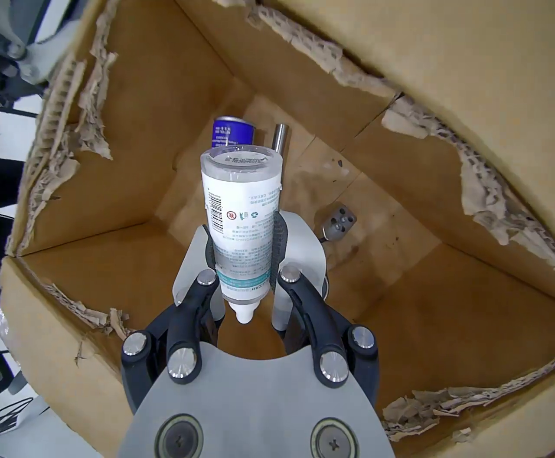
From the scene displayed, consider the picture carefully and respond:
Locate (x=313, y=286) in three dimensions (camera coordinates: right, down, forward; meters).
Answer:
(0.018, 0.026, 0.083)

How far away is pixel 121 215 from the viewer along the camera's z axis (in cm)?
22.7

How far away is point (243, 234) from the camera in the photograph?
0.102 m

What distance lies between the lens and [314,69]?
0.096m

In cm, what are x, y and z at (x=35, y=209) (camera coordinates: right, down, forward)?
(-16.6, -0.8, 14.0)

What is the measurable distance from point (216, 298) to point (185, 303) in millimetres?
14

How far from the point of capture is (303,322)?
74 millimetres

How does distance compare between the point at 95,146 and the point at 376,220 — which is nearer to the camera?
the point at 95,146

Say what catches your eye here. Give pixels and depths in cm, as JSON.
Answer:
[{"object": "bottle", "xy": [240, 217], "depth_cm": 9.7}]

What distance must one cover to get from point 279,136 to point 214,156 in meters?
0.144

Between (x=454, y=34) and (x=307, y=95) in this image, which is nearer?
(x=454, y=34)

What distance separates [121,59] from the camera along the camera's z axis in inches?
4.77

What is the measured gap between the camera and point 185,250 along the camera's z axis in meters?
0.284

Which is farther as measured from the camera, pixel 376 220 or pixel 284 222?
pixel 376 220

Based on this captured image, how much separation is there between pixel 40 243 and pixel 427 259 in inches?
14.58

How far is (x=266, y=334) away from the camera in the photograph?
26.0cm

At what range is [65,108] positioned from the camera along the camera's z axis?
0.118 metres

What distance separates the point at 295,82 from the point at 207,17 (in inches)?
2.53
